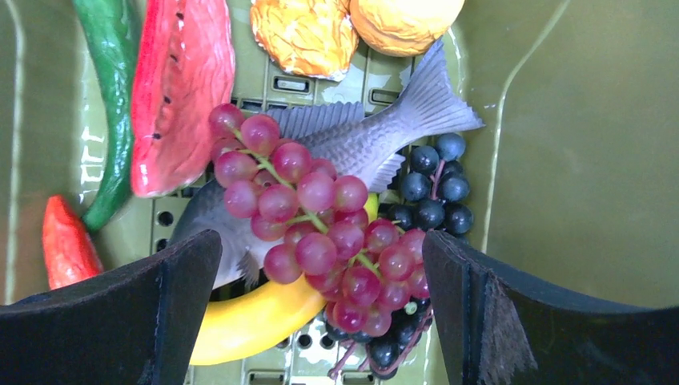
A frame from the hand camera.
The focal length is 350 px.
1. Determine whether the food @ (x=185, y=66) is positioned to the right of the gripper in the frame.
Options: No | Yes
No
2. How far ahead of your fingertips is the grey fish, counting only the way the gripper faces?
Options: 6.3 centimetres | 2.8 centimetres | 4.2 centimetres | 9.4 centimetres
6.3 centimetres
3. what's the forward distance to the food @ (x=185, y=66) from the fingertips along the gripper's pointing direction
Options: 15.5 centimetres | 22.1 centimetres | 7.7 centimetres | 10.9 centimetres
7.7 centimetres
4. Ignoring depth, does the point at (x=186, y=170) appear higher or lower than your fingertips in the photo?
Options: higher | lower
higher
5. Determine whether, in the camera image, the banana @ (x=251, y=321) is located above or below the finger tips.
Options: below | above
below
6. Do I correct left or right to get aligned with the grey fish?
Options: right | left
right
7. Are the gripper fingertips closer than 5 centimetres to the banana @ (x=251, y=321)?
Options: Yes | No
No
